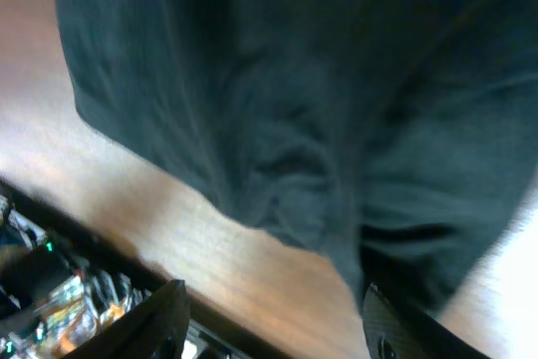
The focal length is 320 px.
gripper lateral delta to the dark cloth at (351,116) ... 36 millimetres to the right
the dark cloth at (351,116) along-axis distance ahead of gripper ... 85 millimetres
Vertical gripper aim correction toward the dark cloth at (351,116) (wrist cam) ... up
